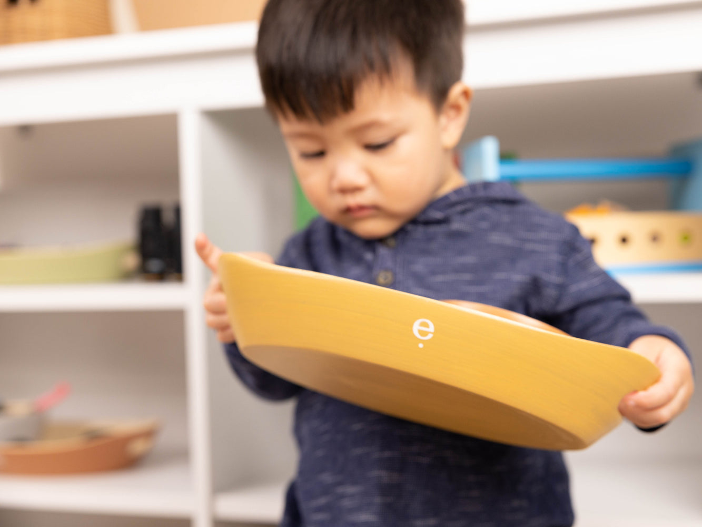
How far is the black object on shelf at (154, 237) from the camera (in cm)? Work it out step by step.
Endpoints: (151, 204), (153, 279)
True size ≈ 11.8 cm
Size in pixels = √((153 - 151)² + (279 - 204)²) = 75 px
Focal length ≈ 700 px
Depth = focal length · true size / size in pixels = 700 · 11.8 / 75 = 110.1 cm
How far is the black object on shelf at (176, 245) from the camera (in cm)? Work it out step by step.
Endpoints: (175, 204), (176, 279)
True size ≈ 11.8 cm
Size in pixels = √((176 - 175)² + (279 - 204)²) = 75 px
Depth = focal length · true size / size in pixels = 700 · 11.8 / 75 = 110.1 cm
